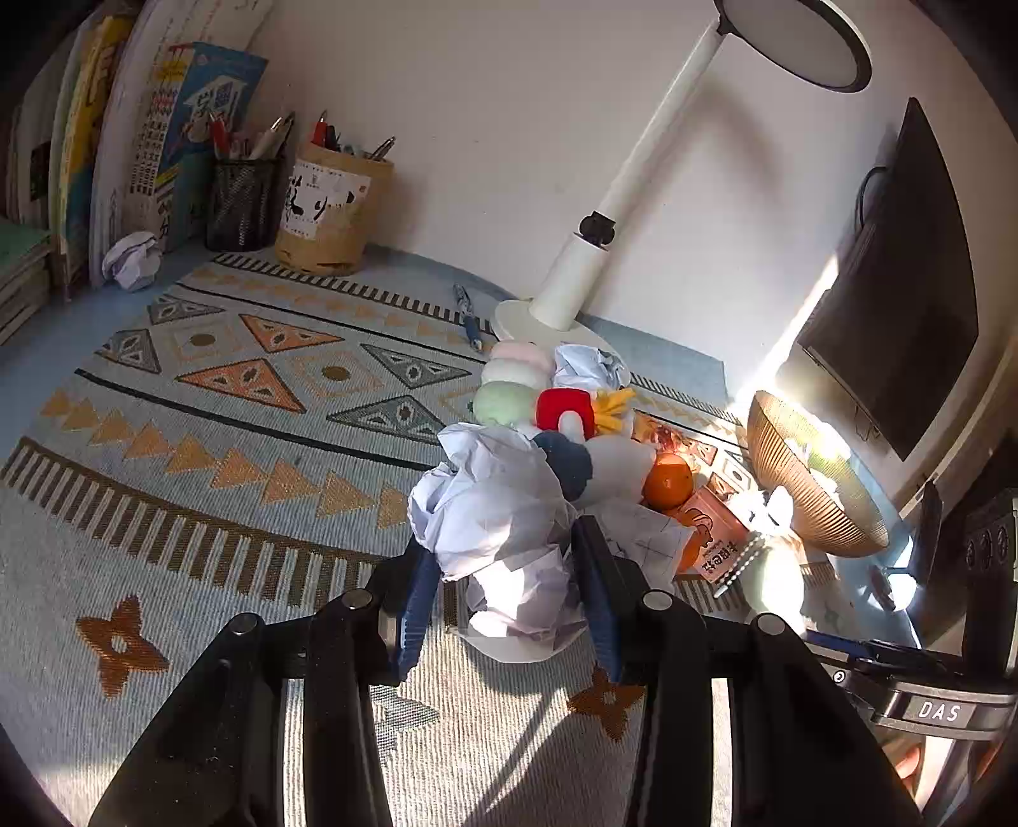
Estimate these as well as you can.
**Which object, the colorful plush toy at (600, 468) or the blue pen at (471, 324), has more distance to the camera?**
the blue pen

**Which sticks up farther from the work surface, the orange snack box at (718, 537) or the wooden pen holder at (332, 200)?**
the wooden pen holder

